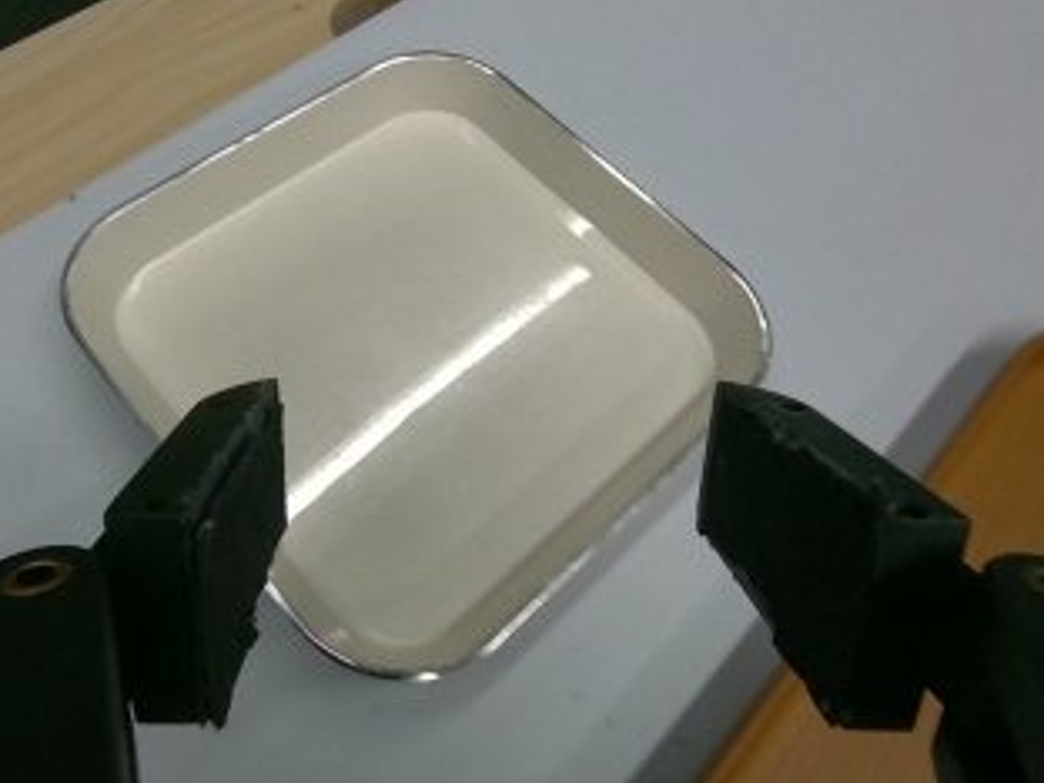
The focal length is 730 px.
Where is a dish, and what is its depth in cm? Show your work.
Position in the image: (419, 342)
Endpoints: (221, 151), (605, 534)
Apparent size = √((605 − 221)² + (534 − 151)²) = 542 px
True size ≈ 15.4 cm
Depth = focal length × true size ÷ apparent size = 730 × 15.4 ÷ 542 = 20.7 cm
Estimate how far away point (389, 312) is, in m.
0.215
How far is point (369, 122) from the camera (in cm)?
23.7
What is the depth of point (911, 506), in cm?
6.7
